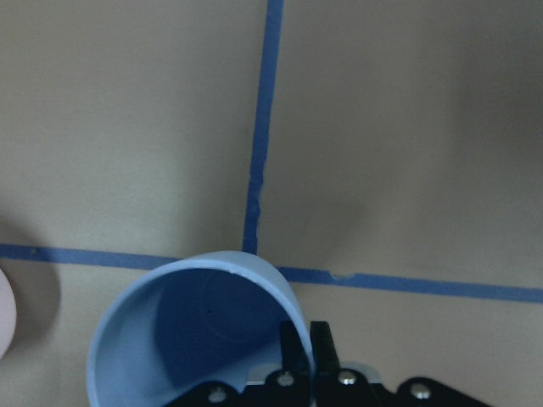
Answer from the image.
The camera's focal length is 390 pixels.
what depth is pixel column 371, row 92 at 24.9 cm
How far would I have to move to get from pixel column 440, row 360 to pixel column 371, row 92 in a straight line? 18.5 cm
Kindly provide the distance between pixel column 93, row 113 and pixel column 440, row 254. 24.3 cm
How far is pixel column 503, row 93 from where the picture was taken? 24.9 cm
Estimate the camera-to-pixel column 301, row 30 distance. 24.6 cm
